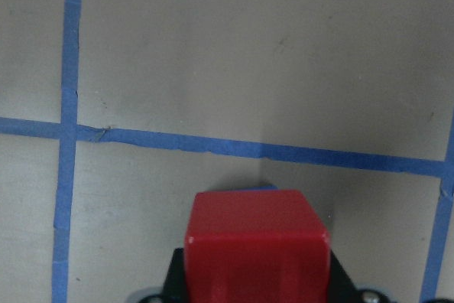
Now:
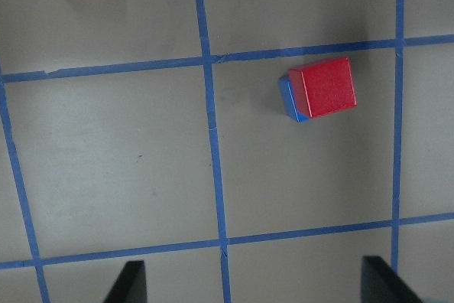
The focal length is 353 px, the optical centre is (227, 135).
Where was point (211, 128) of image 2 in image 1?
[57, 261]
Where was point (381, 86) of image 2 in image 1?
[403, 247]
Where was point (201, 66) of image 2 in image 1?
[56, 142]
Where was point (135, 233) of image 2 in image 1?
out of view
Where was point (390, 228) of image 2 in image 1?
out of view
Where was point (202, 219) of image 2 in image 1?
out of view
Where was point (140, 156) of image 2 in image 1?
out of view
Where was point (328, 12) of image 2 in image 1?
[319, 87]
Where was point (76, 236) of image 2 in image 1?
out of view
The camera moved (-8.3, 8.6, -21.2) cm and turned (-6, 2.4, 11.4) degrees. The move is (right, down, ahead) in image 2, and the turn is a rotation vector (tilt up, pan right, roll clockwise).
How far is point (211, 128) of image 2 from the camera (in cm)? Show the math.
In image 1: (57, 261)
Lens distortion: small
Corrected for the turn = (57, 261) rotated by (6, -2.4, -11.4) degrees = (69, 254)
Shift in x = 69 − 211 = -142 px
Pixels from centre = 69 − 227 = -158 px
Depth = (focal length × move right − pixels from centre × move ahead) ÷ shift = (353 × (-8.3) − (-158) × (-21.2)) ÷ (-142) = (-2929.9 − 3349.6) ÷ (-142) = -6279.5 ÷ (-142) = 44.2 cm
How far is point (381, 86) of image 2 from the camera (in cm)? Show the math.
In image 1: (403, 247)
Lens distortion: small
Corrected for the turn = (403, 247) rotated by (6, -2.4, -11.4) degrees = (396, 172)
Shift in y = 172 − 86 = 86 px
Pixels from centre = 172 − 135 = 37 px
Depth = (focal length × move down − pixels from centre × move ahead) ÷ shift = (353 × 8.6 − 37 × (-21.2)) ÷ 86 = (3035.8 − (-784.4)) ÷ 86 = 3820.2 ÷ 86 = 44.4 cm
